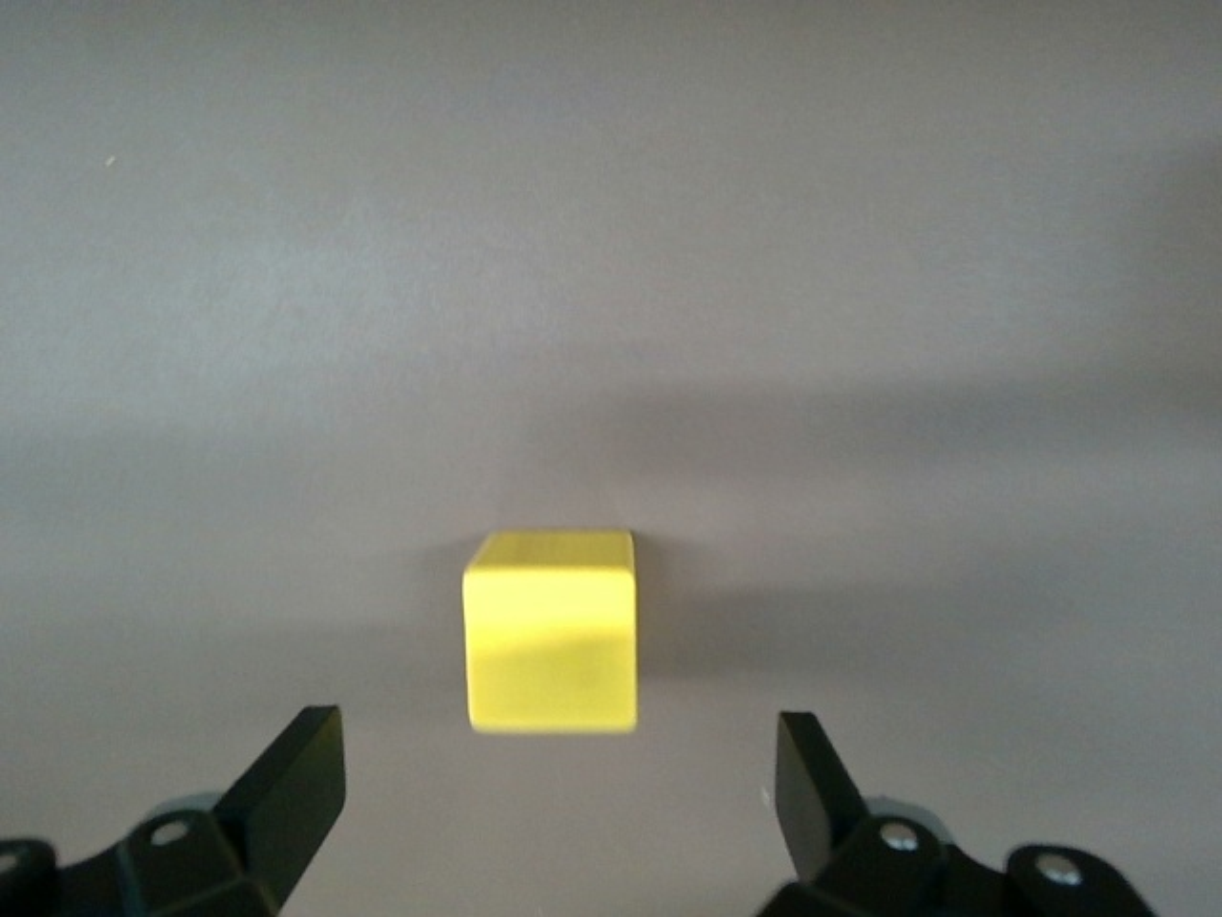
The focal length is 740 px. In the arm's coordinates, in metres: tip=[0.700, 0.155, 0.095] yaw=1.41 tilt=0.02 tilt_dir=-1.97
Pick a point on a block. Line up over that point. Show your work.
Block: pixel (550, 631)
Where the gripper would land: (580, 648)
Error right in the image: about -0.008 m
Error up in the image: about 0.006 m
Image right, in the arm's axes = (cos(yaw), sin(yaw)) = (cos(1.41), sin(1.41)) = (0.160, 0.987)
Image up, in the arm's axes = (-sin(yaw), cos(yaw)) = (-0.987, 0.160)
Move = error right * image right + error up * image up = -0.008 * (0.160, 0.987) + 0.006 * (-0.987, 0.160) = (-0.007, -0.007) m
Goal = tip + move = (0.700, 0.155) + (-0.007, -0.007) = (0.693, 0.148) m
Length of the move = sqrt((-0.007)^2 + (-0.007)^2) = 0.010 m
Lined up before moving (within 0.02 m)? 0.010 < 0.02, so yes
